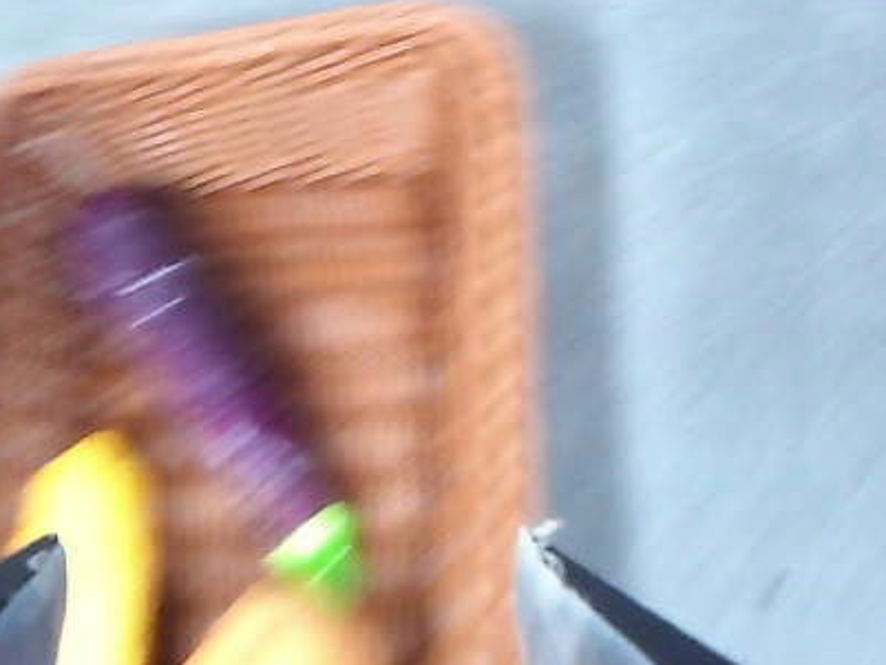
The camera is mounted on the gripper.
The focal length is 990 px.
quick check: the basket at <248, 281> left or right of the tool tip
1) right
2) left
2) left
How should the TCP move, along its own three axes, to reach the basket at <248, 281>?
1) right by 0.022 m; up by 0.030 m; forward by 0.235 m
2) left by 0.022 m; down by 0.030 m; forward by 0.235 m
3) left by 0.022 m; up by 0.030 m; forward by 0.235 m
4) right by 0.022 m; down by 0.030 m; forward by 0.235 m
2) left by 0.022 m; down by 0.030 m; forward by 0.235 m
